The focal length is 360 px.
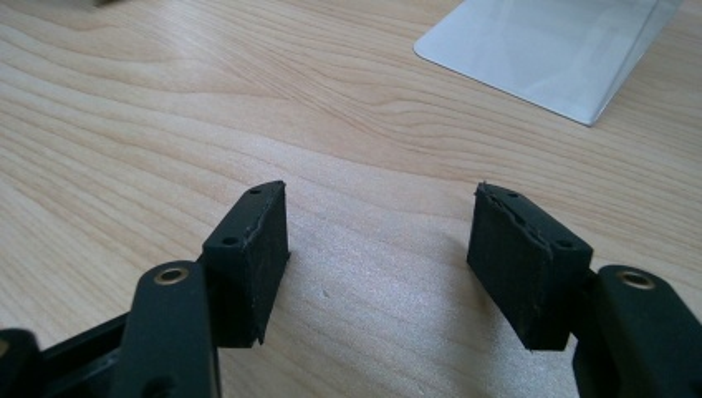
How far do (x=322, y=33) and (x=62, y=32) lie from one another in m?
0.128

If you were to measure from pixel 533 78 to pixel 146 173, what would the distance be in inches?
6.38

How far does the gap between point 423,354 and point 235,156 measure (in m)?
0.090

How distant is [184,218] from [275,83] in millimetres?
72

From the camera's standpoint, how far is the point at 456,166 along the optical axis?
0.129 m

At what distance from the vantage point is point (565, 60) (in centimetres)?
16.6

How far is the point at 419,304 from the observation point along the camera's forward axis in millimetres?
100

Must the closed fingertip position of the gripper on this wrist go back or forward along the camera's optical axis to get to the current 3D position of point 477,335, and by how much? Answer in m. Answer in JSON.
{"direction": "back", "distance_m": 0.018}

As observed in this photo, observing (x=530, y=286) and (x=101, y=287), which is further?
(x=101, y=287)

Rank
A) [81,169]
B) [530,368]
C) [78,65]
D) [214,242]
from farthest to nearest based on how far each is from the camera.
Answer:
[78,65], [81,169], [530,368], [214,242]

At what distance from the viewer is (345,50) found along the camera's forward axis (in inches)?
6.68

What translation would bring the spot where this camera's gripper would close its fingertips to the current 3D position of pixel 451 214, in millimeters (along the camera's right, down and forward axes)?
(24, -1, 5)

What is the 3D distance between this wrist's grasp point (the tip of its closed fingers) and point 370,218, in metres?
0.004

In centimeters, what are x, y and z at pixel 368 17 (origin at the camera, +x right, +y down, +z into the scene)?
(0.9, -9.5, 18.8)

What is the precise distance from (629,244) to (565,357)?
0.154 ft

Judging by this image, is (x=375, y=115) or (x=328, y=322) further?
(x=375, y=115)

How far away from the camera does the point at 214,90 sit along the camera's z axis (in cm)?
15.2

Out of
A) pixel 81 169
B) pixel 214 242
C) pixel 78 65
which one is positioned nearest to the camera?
pixel 214 242

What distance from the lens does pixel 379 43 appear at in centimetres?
17.3

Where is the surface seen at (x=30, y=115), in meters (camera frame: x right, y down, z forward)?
(-0.127, -0.033, 0.142)

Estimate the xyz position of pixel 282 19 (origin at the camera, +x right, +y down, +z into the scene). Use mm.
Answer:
(-35, -93, 185)

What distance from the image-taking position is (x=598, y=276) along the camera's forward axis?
0.061 meters

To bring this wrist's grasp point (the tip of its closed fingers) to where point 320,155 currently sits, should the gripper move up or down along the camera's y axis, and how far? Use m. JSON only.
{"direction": "up", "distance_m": 0.022}

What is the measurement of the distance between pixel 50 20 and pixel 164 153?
12.4cm

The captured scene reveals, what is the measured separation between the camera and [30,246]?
108 mm

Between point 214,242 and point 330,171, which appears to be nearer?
point 214,242

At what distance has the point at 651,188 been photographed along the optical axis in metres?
0.124
